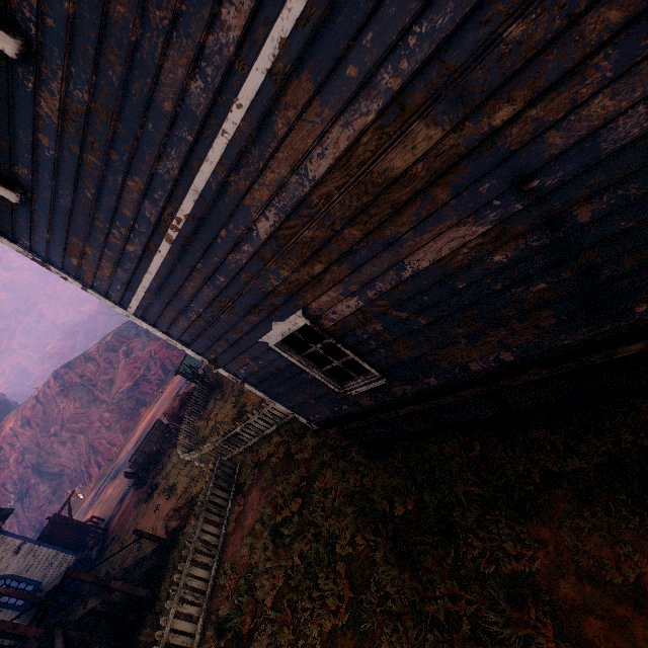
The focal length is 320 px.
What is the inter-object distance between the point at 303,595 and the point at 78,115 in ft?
24.4

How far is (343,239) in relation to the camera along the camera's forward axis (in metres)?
3.18

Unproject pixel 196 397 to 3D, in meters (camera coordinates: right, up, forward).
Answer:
(-7.67, -4.43, 19.55)

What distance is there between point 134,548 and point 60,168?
1646cm

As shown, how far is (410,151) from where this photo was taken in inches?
96.8

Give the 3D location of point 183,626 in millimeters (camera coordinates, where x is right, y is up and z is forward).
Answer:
(-3092, -6665, 7145)

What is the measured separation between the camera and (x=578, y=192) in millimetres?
2398

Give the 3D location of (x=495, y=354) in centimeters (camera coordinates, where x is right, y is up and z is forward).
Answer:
(204, -37, 385)

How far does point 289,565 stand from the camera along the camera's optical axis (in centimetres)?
641

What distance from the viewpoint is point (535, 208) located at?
8.38 feet

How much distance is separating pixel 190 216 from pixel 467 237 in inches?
108

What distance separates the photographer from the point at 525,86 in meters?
2.04

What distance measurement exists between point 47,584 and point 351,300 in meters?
23.5

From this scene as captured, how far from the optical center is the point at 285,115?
249 centimetres

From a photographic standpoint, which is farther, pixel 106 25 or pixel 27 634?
pixel 27 634

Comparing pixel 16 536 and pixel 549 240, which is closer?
pixel 549 240

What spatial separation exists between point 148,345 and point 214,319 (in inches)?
1893

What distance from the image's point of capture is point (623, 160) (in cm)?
220

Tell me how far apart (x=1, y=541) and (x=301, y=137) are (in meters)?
24.4

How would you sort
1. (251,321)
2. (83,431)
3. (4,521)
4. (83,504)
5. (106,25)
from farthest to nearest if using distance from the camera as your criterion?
(83,431) → (83,504) → (4,521) → (251,321) → (106,25)

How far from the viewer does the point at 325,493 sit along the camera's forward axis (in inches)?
273

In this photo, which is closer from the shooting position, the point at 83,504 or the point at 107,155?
the point at 107,155

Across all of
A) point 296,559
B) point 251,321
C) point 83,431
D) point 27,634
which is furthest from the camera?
point 83,431
